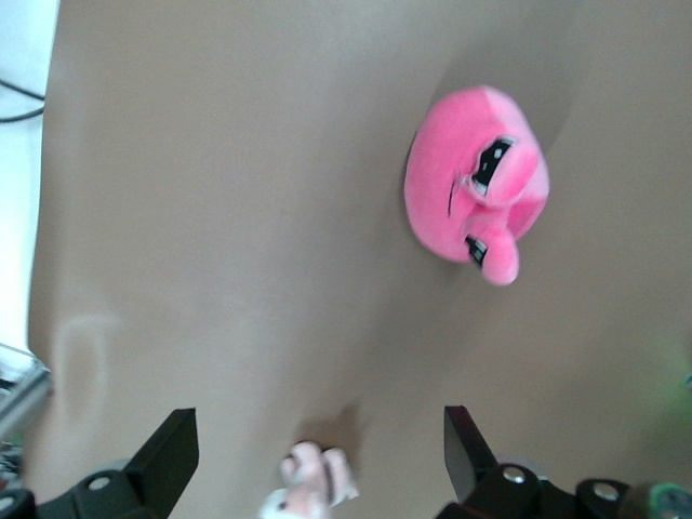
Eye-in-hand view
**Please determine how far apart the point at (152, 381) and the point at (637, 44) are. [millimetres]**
829

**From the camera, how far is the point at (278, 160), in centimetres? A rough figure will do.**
54

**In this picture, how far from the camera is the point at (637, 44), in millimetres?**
460

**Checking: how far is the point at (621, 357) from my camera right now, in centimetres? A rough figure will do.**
65

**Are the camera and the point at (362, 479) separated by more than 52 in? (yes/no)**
no

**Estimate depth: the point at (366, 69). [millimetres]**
484

